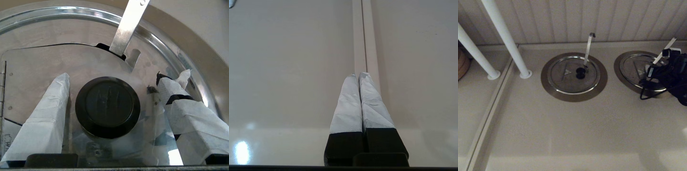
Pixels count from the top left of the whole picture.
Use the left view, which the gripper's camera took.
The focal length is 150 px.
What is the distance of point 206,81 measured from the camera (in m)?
0.16

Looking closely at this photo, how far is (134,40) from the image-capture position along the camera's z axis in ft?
0.53

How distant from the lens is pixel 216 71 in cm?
16.3

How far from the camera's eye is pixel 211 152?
0.214 ft

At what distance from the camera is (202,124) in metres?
0.08

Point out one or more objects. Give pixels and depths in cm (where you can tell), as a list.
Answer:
- lid (39, 64): 12.6 cm
- flat ladle handle (128, 25): 13.4 cm
- black knob (107, 106)

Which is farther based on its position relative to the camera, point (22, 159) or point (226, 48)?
point (226, 48)

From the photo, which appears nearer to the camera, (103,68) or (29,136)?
(29,136)

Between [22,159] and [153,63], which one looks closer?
[22,159]

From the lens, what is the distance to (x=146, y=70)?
0.14 metres

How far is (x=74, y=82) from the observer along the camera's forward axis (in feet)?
0.42

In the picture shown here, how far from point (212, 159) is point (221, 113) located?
0.334 feet

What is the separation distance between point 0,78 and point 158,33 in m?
0.15

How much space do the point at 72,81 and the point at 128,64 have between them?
0.178 ft

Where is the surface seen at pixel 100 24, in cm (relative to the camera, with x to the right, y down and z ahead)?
(-1.5, -6.5, 16.2)

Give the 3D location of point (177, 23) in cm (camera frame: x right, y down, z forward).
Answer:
(7.2, -7.2, 18.3)

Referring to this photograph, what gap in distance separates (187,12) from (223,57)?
69mm

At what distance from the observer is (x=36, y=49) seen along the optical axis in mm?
131
